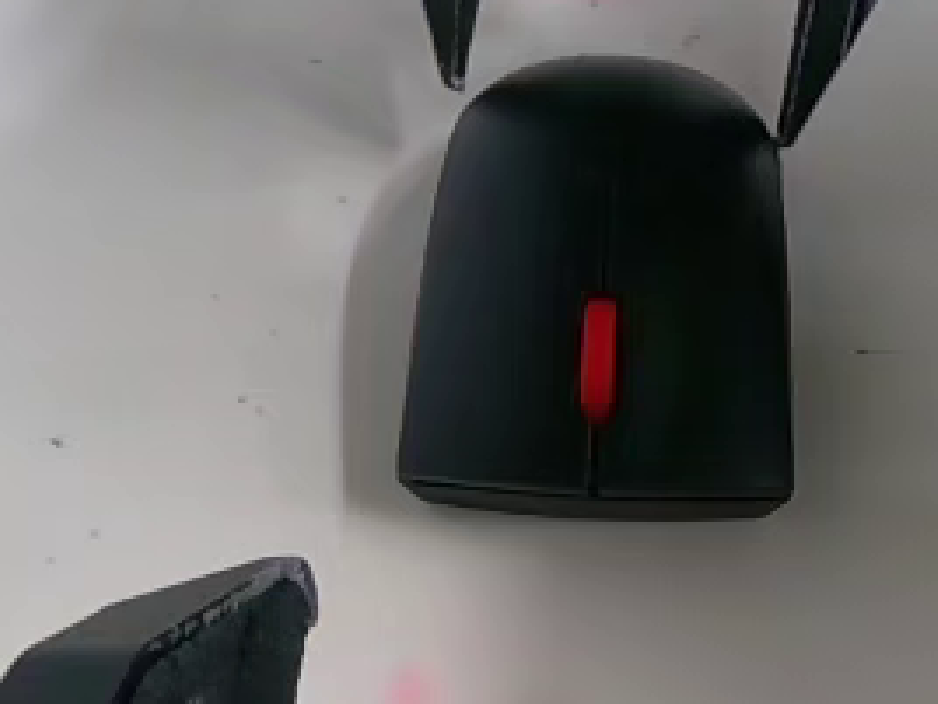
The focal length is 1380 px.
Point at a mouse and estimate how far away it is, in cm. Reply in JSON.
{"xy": [600, 337], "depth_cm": 21.2}
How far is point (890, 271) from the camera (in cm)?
25.9
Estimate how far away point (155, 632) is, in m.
0.075
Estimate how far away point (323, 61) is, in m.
0.294
